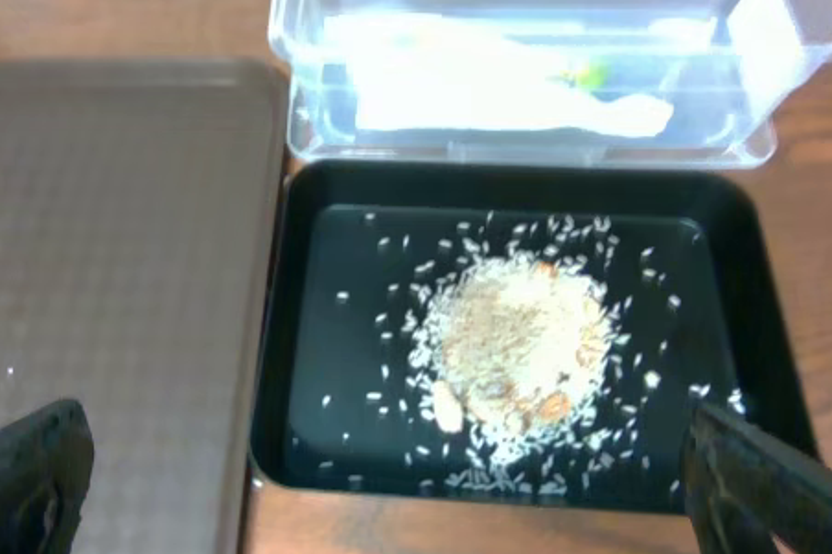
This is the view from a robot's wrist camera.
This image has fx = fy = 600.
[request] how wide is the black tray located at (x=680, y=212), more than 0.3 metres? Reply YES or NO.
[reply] NO
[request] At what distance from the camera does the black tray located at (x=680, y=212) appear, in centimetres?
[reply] 37.3 centimetres
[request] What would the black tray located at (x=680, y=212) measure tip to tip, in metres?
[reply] 0.278 metres
